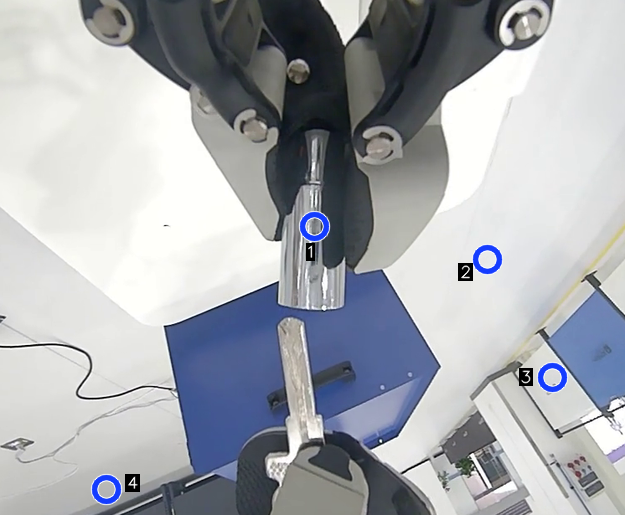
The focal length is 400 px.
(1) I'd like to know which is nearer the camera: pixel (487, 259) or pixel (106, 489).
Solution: pixel (487, 259)
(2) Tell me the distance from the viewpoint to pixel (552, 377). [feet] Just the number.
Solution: 17.2
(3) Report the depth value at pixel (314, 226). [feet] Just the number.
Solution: 0.4
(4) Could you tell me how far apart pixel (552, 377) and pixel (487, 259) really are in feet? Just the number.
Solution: 12.0
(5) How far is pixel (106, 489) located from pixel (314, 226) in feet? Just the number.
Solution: 13.6
